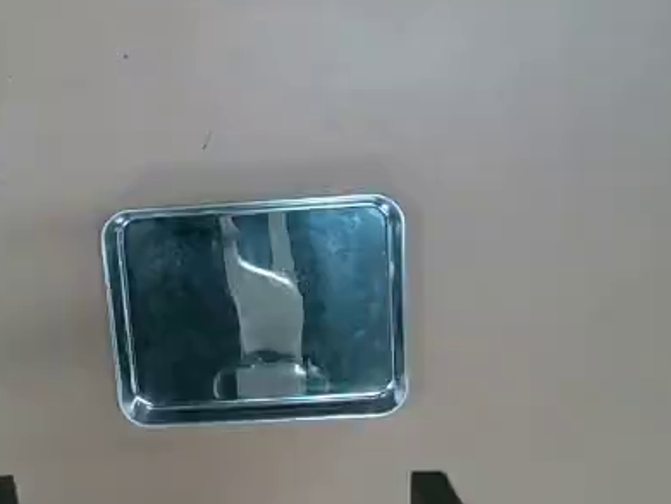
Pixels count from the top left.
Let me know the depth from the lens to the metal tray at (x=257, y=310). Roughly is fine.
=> About 24 inches.
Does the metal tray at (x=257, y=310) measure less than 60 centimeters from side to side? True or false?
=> True
